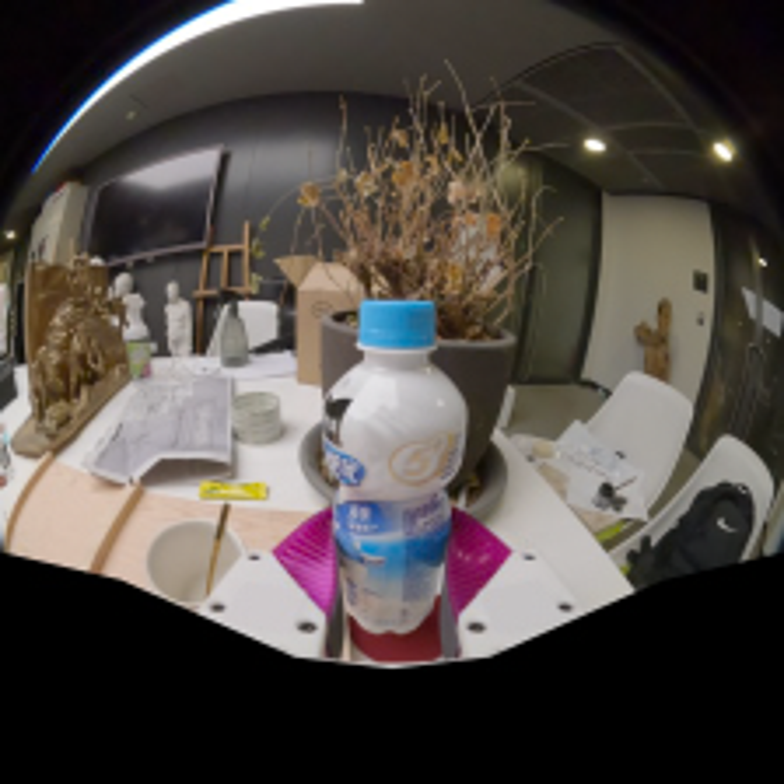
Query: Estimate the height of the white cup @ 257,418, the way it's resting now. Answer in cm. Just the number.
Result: 5.0
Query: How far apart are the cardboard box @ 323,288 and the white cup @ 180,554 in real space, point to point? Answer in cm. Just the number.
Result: 55.1
